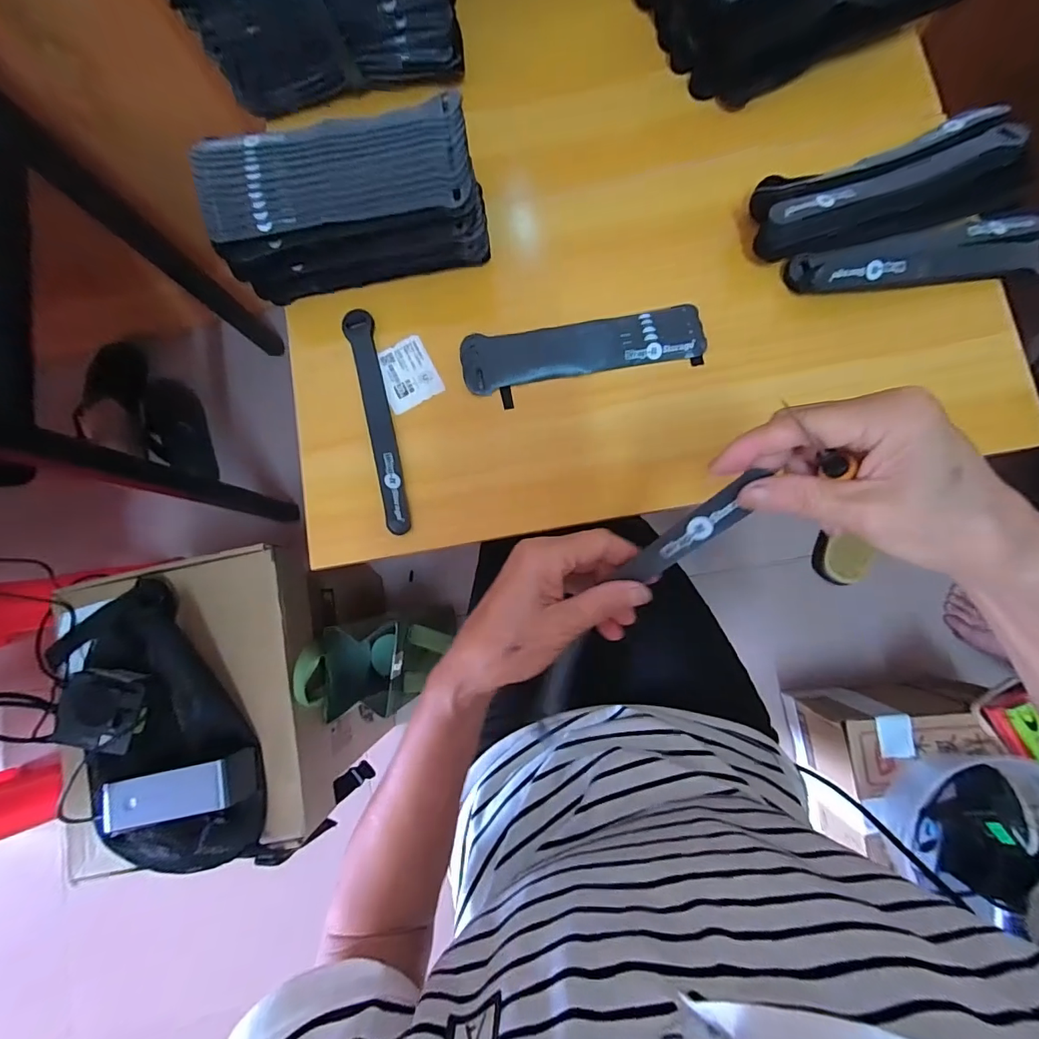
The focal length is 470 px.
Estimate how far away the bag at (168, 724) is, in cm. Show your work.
Edge pixels: (99, 606), (216, 867)
Actual size ≈ 30.6 cm
Apparent size = √((216 - 99)² + (867 - 606)²) = 286 px
Distance from the camera = focal length · actual size / apparent size = 470 · 30.6 / 286 = 50.3 cm
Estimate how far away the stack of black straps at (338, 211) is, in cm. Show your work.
Edge pixels: (206, 230), (474, 175)
Actual size ≈ 21.8 cm
Apparent size = √((474 - 206)² + (230 - 175)²) = 274 px
Distance from the camera = focal length · actual size / apparent size = 470 · 21.8 / 274 = 37.4 cm
